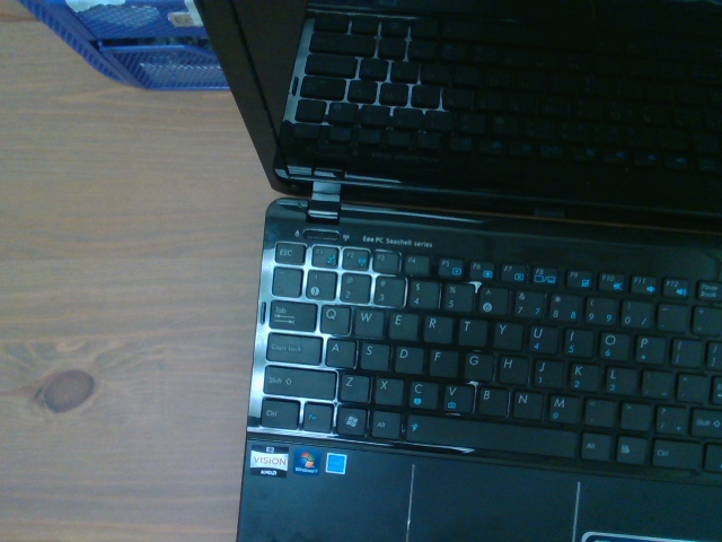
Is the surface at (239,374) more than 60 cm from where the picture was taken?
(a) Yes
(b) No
b
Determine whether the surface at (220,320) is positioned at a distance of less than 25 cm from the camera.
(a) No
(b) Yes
a
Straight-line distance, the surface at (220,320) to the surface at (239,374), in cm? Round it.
3 cm.
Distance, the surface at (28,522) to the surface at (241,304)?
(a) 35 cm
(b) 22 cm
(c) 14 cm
c
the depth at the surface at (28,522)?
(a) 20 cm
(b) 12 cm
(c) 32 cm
c
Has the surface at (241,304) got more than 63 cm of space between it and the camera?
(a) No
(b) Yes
a
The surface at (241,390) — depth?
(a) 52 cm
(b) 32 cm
b
